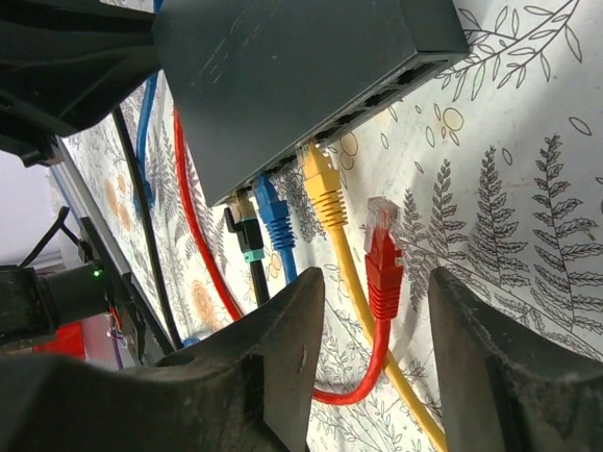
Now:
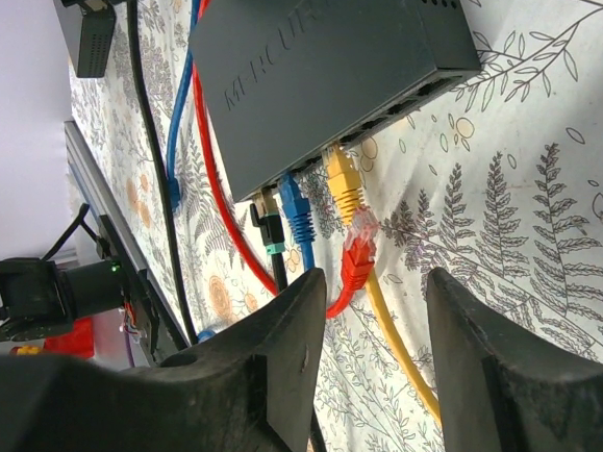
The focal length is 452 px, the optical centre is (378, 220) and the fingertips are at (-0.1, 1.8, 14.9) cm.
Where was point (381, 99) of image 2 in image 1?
[357, 89]
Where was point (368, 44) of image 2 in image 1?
[339, 26]
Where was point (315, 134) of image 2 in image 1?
[288, 131]
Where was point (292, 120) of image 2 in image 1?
[262, 115]
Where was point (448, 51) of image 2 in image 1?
[429, 32]
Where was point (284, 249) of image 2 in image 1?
[263, 255]
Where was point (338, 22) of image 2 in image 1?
[306, 1]
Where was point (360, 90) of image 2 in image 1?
[333, 79]
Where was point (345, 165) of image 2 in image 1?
[322, 164]
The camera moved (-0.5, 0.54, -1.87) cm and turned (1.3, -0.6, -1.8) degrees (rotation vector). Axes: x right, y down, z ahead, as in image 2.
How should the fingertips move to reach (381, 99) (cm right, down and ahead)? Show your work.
Match in image 1: (357, 89)
Lens distortion: small
Corrected for the turn = (357, 89) rotated by (-1.3, 0.6, 1.8) degrees = (366, 100)
Parallax in x = 366 − 381 = -15 px
Pixels from centre = 366 − 378 = -12 px
Depth = (focal length × move right − pixels from centre × move ahead) ÷ parallax = (452 × (-0.5) − (-12) × (-1.87)) ÷ (-15) = (-226 − 22.44) ÷ (-15) = -248.44 ÷ (-15) = 16.6 cm
Right of the camera = (x − centre x) × depth ÷ focal length = (381 − 378) × 16.6 ÷ 452 = 0.1 cm
Down from the camera = (y − centre y) × depth ÷ focal length = (99 − 220) × 16.6 ÷ 452 = -4.4 cm
Offset = (right, down, depth) − fingertips = (0.1, -4.4, 16.6) − (-0.1, 1.8, 14.9) = (0.2, -6.2, 1.7) cm
Between the fingers? no
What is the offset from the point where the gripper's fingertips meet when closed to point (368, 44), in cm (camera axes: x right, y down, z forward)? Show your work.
Match in image 1: (339, 26)
Lens distortion: small
Corrected for the turn = (339, 26) rotated by (-1.3, 0.6, 1.8) degrees = (350, 37)
Parallax in x = 350 − 368 = -18 px
Pixels from centre = 350 − 378 = -28 px
Depth = (focal length × move right − pixels from centre × move ahead) ÷ parallax = (452 × (-0.5) − (-28) × (-1.87)) ÷ (-18) = (-226 − 52.36) ÷ (-18) = -278.36 ÷ (-18) = 15.5 cm
Right of the camera = (x − centre x) × depth ÷ focal length = (368 − 378) × 15.5 ÷ 452 = -0.3 cm
Down from the camera = (y − centre y) × depth ÷ focal length = (44 − 220) × 15.5 ÷ 452 = -6.0 cm
Offset = (right, down, depth) − fingertips = (-0.3, -6.0, 15.5) − (-0.1, 1.8, 14.9) = (-0.2, -7.8, 0.6) cm
Between the fingers? no
